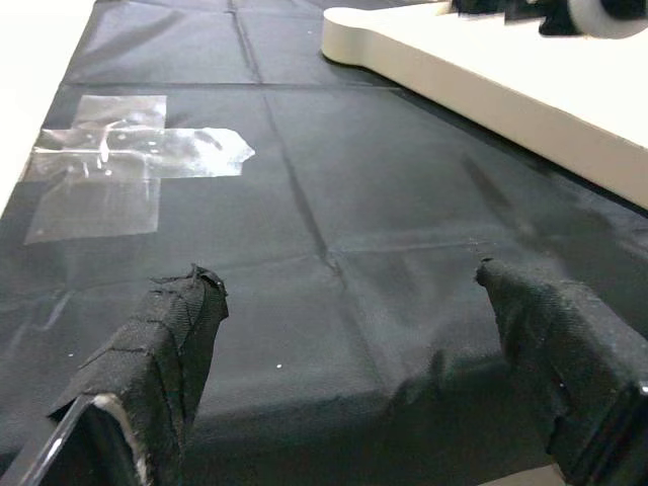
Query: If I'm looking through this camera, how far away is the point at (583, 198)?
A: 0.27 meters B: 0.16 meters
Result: A
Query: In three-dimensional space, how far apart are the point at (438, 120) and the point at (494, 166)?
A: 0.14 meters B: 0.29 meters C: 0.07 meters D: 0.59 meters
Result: C
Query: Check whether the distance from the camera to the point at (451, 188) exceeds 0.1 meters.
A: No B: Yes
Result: B
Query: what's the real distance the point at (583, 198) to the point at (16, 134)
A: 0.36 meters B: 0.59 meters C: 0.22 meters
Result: A
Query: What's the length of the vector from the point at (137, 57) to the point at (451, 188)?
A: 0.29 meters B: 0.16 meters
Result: A
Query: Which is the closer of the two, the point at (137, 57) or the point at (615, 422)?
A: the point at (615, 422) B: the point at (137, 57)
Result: A
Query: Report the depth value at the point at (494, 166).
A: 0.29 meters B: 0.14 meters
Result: A
